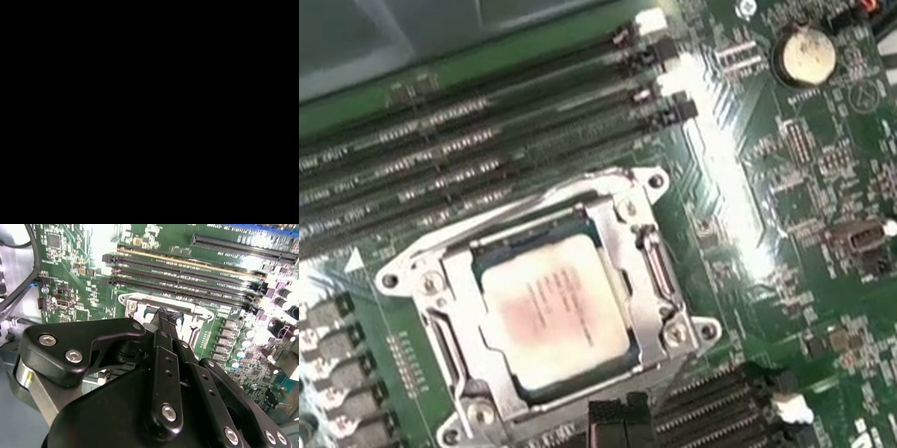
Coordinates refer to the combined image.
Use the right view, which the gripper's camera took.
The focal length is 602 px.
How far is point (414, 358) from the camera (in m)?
0.20
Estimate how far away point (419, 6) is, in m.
0.15
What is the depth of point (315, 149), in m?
0.19
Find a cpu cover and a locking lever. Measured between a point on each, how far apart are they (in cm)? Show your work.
Cpu cover: at (456, 275), depth: about 19.2 cm
Locking lever: at (668, 282), depth: about 20.2 cm
Offset across the image: about 6.9 cm
Depth offset = 20.2 - 19.2 = 1.0 cm
Distance = sqrt(offset across the image^2 + depth offset^2) = sqrt(6.9^2 + 1.0^2) = 7.0 cm
